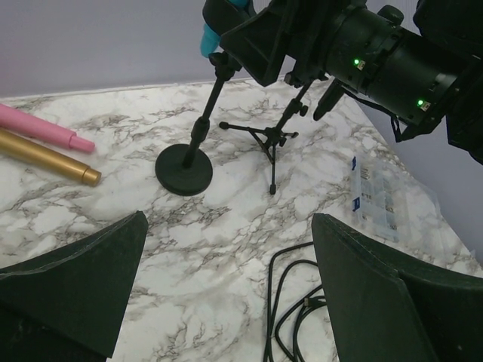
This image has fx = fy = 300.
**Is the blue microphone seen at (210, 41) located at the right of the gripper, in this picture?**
no

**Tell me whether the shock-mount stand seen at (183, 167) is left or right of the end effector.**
left

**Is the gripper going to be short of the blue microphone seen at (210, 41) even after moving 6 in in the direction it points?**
yes

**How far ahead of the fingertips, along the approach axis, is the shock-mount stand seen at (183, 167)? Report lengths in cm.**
30.2 cm

